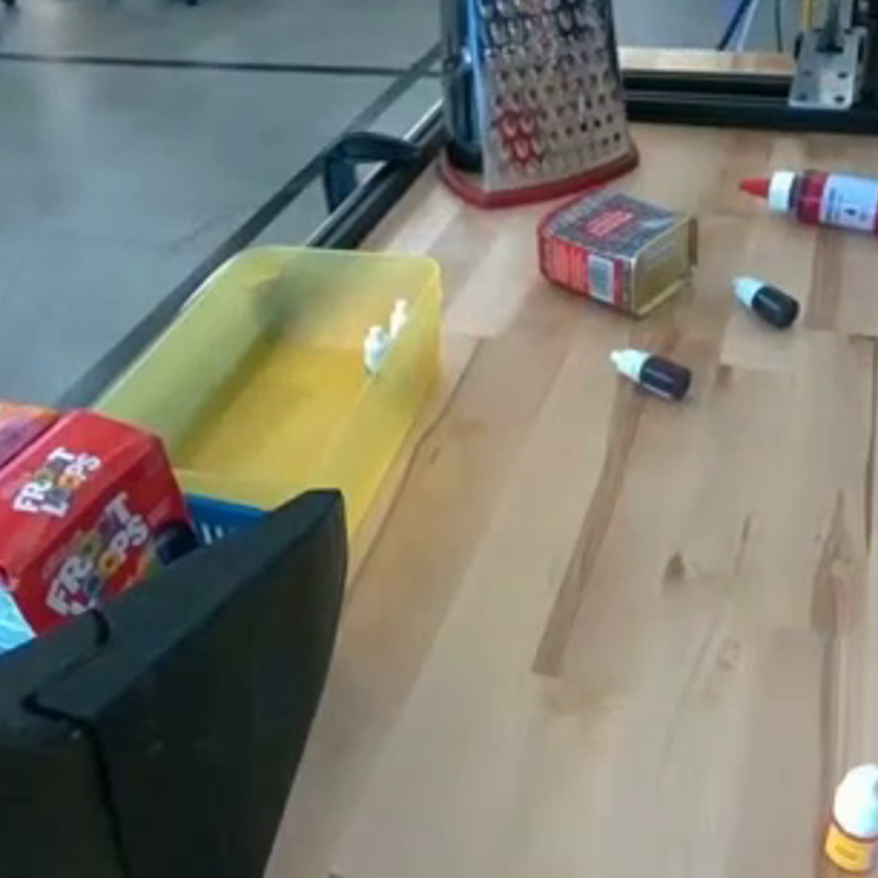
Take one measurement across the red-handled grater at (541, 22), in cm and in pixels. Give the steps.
Actual size ≈ 10.4 cm
Endpoints: (446, 26), (612, 20)
Size in pixels = √((612 - 446)² + (26 - 20)²) = 166 px
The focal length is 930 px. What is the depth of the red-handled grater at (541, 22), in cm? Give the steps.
Depth = focal length × actual size / size in pixels = 930 × 10.4 / 166 = 58.3 cm
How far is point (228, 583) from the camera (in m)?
0.080
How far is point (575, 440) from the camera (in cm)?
43.5
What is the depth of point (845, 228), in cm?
52.6
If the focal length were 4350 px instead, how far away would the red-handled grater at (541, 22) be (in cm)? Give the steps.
Depth = focal length × actual size / size in pixels = 4350 × 10.4 / 166 = 272.5 cm
